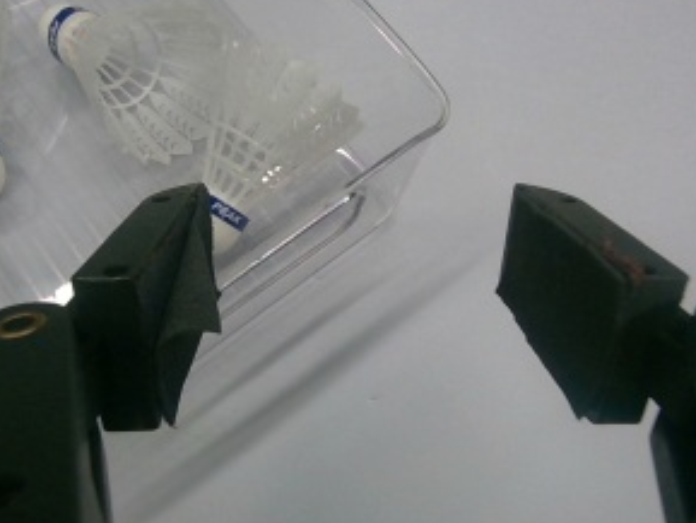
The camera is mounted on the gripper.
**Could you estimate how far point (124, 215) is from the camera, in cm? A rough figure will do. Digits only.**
22

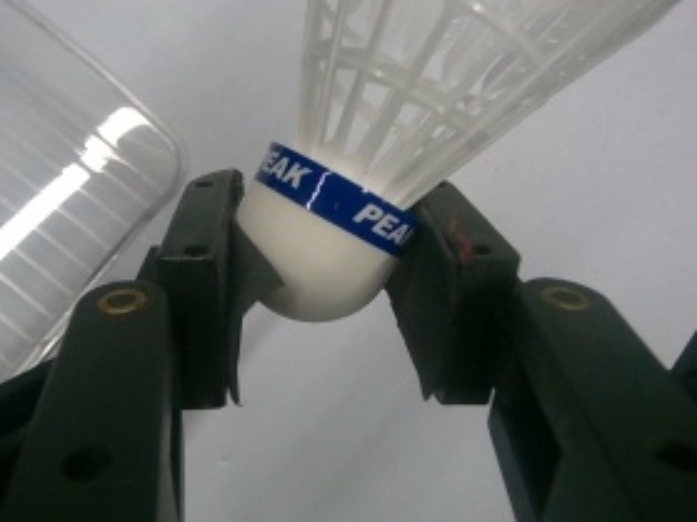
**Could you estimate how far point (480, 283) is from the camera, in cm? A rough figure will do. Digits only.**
8

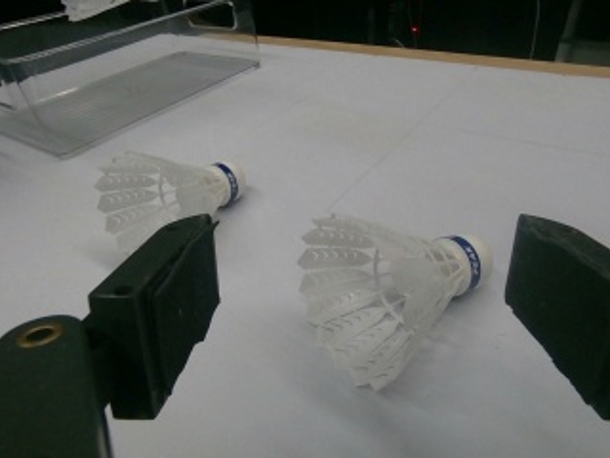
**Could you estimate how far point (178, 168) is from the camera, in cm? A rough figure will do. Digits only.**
23

